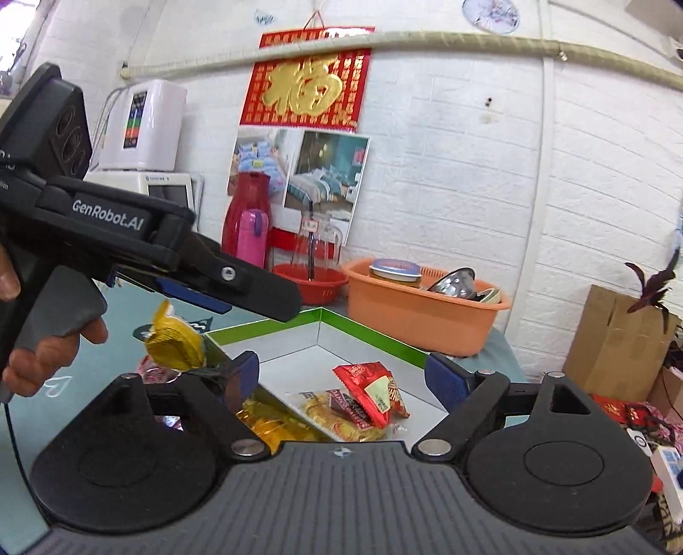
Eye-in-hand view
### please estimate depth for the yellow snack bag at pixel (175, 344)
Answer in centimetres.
It's about 29.2 cm away.

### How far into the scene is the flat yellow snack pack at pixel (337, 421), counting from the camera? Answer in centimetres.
It's about 29.1 cm away.

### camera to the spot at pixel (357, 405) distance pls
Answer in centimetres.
Roughly 31.7 cm from the viewpoint.

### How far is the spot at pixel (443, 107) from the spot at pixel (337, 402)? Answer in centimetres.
Estimated: 69.5 cm.

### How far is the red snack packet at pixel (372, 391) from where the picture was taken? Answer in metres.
Approximately 0.311 m.

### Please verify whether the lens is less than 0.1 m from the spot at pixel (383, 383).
no

